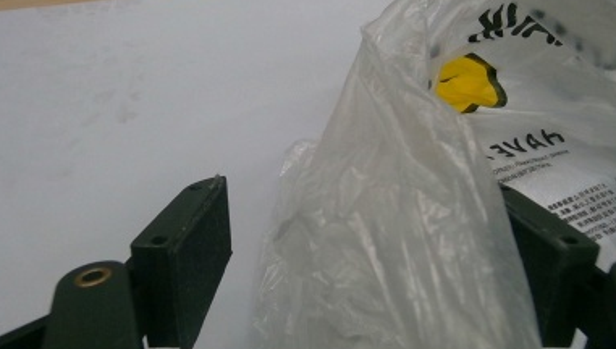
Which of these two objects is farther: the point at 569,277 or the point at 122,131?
the point at 122,131

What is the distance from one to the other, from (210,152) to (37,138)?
0.11 meters

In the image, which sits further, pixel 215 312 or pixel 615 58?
pixel 615 58

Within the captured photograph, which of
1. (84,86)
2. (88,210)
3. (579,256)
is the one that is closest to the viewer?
(579,256)

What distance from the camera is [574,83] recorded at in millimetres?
223

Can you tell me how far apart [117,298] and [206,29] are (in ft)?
0.99

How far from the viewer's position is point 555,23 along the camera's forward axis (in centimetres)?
19.9

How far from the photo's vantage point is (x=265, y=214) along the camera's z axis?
19.5cm

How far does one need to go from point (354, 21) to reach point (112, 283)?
33.5cm

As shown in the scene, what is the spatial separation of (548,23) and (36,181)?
305 millimetres

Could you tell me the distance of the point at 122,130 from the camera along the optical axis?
228 mm

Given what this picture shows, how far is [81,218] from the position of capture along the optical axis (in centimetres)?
18.5

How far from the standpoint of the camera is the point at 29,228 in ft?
0.59

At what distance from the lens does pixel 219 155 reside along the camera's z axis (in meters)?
0.22

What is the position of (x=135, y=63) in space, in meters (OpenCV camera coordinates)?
(-0.135, -0.087, 0.275)

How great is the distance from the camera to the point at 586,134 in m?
0.24

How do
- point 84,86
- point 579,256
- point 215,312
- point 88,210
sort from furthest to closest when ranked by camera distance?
point 84,86
point 88,210
point 215,312
point 579,256

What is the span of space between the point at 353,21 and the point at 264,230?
0.802 feet

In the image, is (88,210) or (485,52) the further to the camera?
(485,52)

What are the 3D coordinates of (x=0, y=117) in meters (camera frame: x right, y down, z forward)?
(-0.201, -0.038, 0.229)

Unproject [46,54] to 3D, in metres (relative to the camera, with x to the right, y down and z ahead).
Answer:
(-0.206, -0.095, 0.276)

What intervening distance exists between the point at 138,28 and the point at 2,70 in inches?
4.12

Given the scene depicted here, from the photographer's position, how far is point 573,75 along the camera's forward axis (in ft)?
0.72
